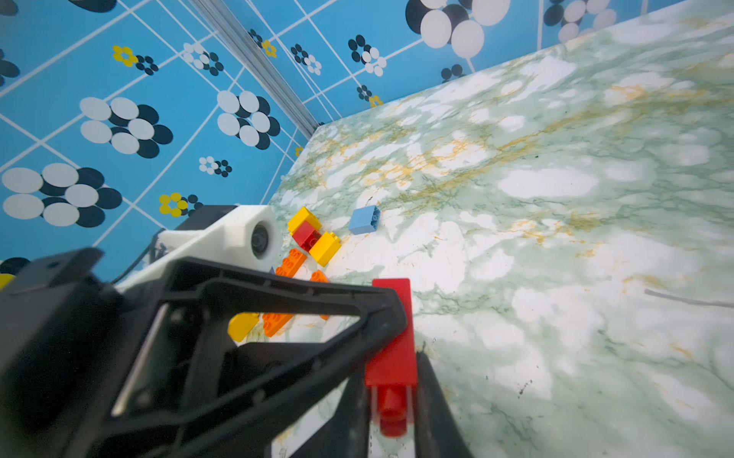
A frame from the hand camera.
1. At what distance from the camera does point (478, 151) appear (centimeters)? Format: JSON
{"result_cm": 33.5}
2. How far from point (213, 124) is point (301, 249) (centimeters)? Format: JSON
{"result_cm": 39.2}
3. Depth comparison between point (458, 154) and point (213, 124): which is farther? Format: JSON
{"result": "point (213, 124)"}
4. how far apart point (478, 151) and point (612, 171)
Give it in centimeters. Format: JSON
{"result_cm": 13.9}
